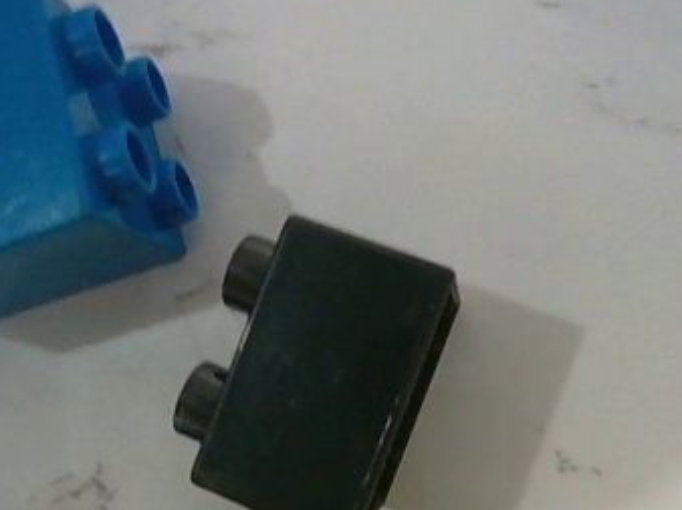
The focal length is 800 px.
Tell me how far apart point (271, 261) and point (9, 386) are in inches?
2.39

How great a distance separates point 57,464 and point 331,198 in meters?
0.058

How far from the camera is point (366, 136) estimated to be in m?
0.118

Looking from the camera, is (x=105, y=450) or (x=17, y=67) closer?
(x=17, y=67)

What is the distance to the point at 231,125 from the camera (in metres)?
0.122

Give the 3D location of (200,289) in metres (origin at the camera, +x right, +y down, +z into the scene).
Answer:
(-0.021, 0.005, 0.119)

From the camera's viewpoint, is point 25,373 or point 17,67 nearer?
point 17,67

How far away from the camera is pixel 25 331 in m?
0.123

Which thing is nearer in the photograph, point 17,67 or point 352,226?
point 17,67

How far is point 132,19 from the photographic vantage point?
0.128 m

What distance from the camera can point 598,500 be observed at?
105mm

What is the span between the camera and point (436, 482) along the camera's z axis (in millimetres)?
109

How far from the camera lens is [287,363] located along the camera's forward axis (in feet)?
0.273

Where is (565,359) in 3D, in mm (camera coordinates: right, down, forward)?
(31, 15, 109)

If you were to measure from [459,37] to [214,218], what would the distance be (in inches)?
1.75

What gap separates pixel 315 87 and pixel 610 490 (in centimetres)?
7.1

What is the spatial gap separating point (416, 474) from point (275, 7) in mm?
73

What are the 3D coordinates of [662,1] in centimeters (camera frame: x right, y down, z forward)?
(4.5, -3.5, 11.4)

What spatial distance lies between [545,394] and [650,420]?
1.4 centimetres

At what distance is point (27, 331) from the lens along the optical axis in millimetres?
123

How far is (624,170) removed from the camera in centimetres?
11.2
